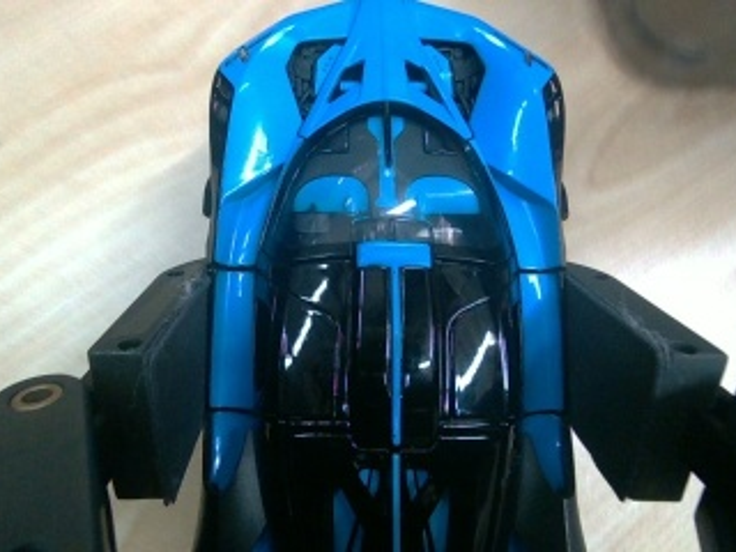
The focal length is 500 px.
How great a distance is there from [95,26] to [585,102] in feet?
0.562

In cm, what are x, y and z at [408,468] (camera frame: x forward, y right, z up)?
(7.3, 0.6, -2.8)

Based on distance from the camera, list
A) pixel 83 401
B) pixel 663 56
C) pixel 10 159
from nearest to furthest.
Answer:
pixel 83 401
pixel 10 159
pixel 663 56

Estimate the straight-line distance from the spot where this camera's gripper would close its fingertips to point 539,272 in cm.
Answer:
3.9

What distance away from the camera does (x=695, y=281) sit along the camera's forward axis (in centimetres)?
16.0

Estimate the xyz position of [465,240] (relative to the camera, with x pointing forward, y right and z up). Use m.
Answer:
(0.082, 0.016, 0.006)

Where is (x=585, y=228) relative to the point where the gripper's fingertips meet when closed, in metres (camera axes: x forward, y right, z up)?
(0.048, 0.066, 0.021)

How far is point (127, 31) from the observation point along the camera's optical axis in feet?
0.553

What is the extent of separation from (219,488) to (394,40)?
8.0 centimetres

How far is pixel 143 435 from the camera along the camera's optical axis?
0.064 m

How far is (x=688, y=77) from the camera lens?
17.5 cm

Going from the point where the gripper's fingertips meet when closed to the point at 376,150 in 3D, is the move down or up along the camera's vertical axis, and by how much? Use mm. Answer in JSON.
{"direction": "up", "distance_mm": 27}

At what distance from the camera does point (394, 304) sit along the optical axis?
0.075m

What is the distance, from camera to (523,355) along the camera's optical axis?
8.2cm

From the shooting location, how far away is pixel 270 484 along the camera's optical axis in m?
0.075

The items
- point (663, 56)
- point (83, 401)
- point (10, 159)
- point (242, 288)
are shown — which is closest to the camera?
point (83, 401)

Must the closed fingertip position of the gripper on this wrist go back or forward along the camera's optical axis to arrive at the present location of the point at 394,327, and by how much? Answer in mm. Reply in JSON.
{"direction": "back", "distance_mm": 38}

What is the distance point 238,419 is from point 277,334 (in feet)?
0.048

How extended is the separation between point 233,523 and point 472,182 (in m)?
0.066

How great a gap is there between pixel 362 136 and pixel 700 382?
2.36 inches

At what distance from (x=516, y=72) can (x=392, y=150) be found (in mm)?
26

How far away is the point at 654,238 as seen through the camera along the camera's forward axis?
162 mm

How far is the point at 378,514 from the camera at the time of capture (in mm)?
73

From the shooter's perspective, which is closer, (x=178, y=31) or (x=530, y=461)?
(x=530, y=461)

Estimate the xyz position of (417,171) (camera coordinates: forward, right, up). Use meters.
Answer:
(0.083, 0.008, 0.017)

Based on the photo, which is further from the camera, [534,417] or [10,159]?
[10,159]
